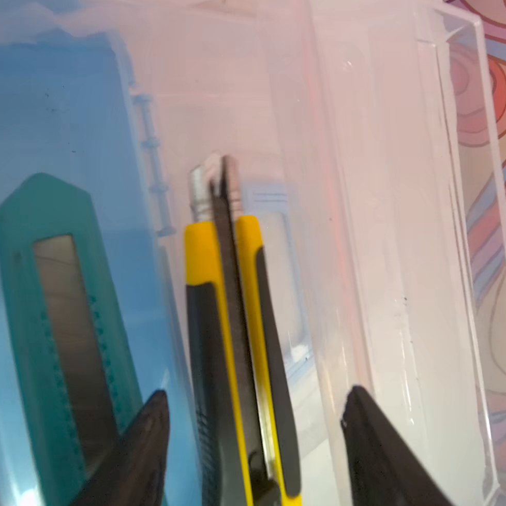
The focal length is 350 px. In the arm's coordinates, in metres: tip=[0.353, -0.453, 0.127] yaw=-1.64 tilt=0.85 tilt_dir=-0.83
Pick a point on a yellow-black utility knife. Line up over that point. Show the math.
Yellow-black utility knife: pixel (239, 311)
Spot straight below the gripper: (199, 382)
Offset right in the image ≈ 0.016 m
Offset up in the image ≈ 0.020 m
Image right, in the arm's axes = (cos(yaw), sin(yaw)) = (cos(-1.64), sin(-1.64)) = (-0.069, -0.998)
Image up, in the arm's axes = (-sin(yaw), cos(yaw)) = (0.998, -0.069)
Move = offset right * image right + offset up * image up = 0.016 * (-0.069, -0.998) + 0.020 * (0.998, -0.069) = (0.019, -0.017) m
Target = tip + move = (0.353, -0.453) + (0.019, -0.017) = (0.372, -0.470) m
Length of the move = sqrt(0.019^2 + (-0.017)^2) = 0.025 m
Lined up to begin with (within 0.02 m)? 0.025 >= 0.02, so no
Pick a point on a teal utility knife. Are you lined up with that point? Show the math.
Teal utility knife: pixel (62, 285)
Spot straight below the gripper: (199, 382)
Offset right in the image ≈ -0.042 m
Offset up in the image ≈ 0.032 m
Image right, in the arm's axes = (cos(yaw), sin(yaw)) = (cos(-1.64), sin(-1.64)) = (-0.069, -0.998)
Image up, in the arm's axes = (-sin(yaw), cos(yaw)) = (0.998, -0.069)
Move = offset right * image right + offset up * image up = -0.042 * (-0.069, -0.998) + 0.032 * (0.998, -0.069) = (0.035, 0.040) m
Target = tip + move = (0.353, -0.453) + (0.035, 0.040) = (0.388, -0.413) m
Length of the move = sqrt(0.035^2 + 0.040^2) = 0.053 m
Lined up (within 0.02 m)? 0.053 >= 0.02, so no
